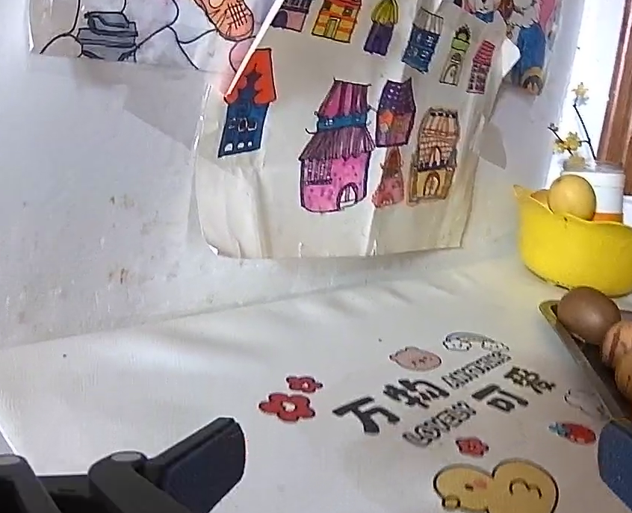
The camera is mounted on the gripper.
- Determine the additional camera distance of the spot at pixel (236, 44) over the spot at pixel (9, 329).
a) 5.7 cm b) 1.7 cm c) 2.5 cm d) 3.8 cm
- a)
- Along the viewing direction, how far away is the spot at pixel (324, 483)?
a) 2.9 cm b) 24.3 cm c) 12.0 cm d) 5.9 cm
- b)
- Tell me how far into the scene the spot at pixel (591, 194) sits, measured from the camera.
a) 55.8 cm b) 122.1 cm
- a)
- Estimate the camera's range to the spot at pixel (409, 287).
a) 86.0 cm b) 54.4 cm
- b)
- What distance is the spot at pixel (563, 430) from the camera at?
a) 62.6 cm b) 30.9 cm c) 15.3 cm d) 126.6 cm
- b)
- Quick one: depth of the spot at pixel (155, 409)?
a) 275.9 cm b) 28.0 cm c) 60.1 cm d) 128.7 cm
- b)
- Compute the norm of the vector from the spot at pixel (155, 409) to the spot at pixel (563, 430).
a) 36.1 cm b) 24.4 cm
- b)
